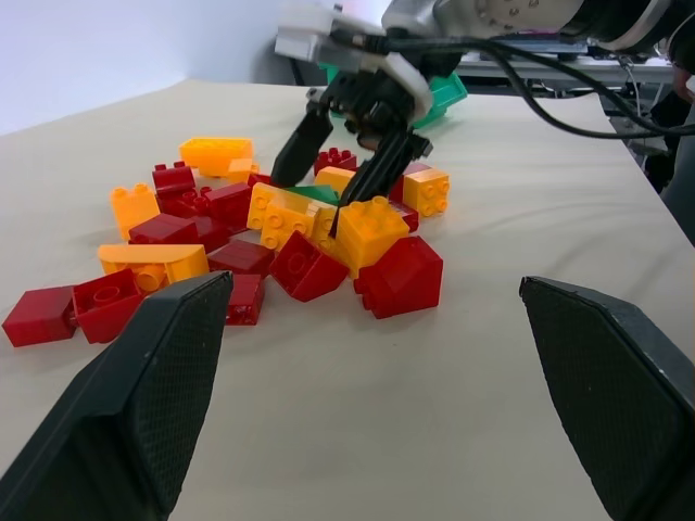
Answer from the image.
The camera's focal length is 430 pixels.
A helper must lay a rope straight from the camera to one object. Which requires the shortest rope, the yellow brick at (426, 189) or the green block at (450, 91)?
the yellow brick

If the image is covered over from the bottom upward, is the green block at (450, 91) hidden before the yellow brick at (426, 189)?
no

